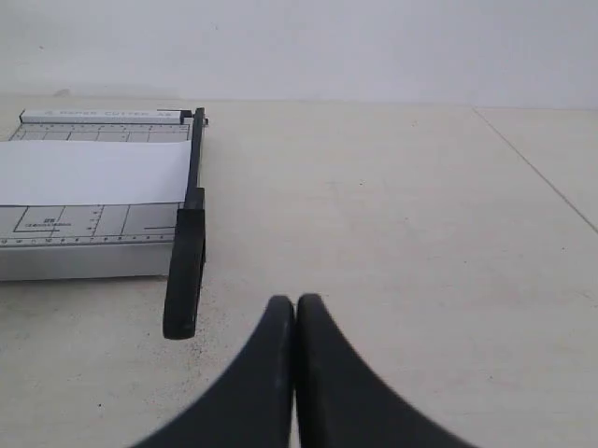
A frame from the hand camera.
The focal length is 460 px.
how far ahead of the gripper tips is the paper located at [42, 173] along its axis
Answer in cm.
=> 28.2 cm
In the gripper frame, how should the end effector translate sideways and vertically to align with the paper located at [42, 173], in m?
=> left 0.214 m, down 0.041 m
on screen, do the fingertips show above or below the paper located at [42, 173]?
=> below
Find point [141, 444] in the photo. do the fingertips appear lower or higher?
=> higher
